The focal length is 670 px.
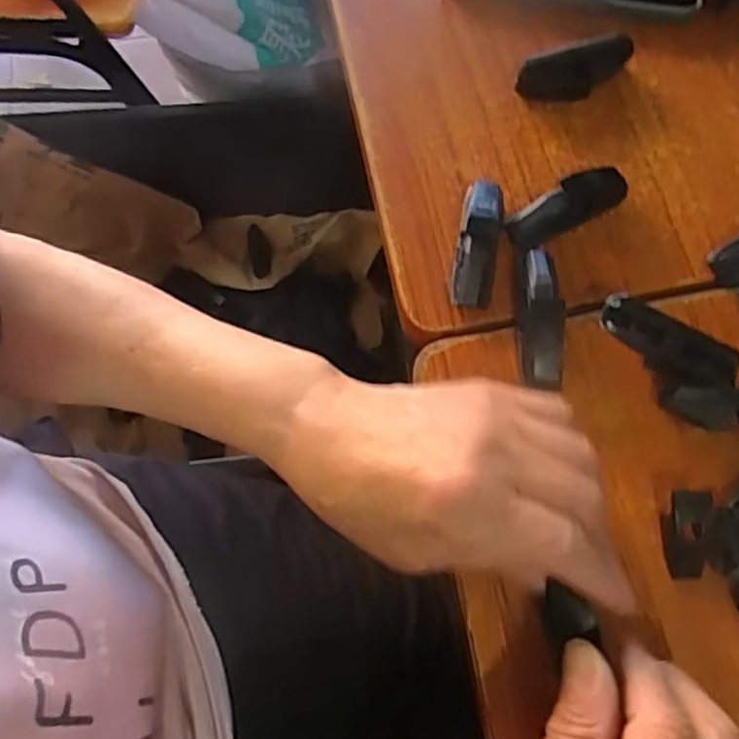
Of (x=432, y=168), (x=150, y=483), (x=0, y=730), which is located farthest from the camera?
(x=150, y=483)

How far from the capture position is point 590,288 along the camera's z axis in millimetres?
347

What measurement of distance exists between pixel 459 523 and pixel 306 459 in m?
0.073

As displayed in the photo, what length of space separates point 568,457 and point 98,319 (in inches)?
8.58

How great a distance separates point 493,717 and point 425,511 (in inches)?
4.23

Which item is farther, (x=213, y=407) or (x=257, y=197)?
(x=257, y=197)

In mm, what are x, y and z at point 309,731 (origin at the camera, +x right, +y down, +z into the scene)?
(-37, 230, 441)

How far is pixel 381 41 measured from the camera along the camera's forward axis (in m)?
0.427

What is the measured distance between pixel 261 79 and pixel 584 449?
2.402 feet

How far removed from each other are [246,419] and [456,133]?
212mm

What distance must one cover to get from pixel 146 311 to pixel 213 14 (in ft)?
1.499

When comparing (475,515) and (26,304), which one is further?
(26,304)

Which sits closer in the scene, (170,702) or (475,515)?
(475,515)

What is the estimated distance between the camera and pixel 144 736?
274 millimetres

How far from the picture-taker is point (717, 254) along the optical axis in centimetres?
34.3

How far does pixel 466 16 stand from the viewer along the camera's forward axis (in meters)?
0.424

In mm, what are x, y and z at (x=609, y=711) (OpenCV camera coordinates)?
(86, 122, 236)

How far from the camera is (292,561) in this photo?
438mm

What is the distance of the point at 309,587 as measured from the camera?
439 mm

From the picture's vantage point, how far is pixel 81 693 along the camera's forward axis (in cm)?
24.7

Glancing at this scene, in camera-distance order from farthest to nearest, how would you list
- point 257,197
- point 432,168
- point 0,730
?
1. point 257,197
2. point 432,168
3. point 0,730

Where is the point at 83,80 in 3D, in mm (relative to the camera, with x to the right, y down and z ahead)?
(-352, -360, 860)

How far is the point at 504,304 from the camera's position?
0.345m
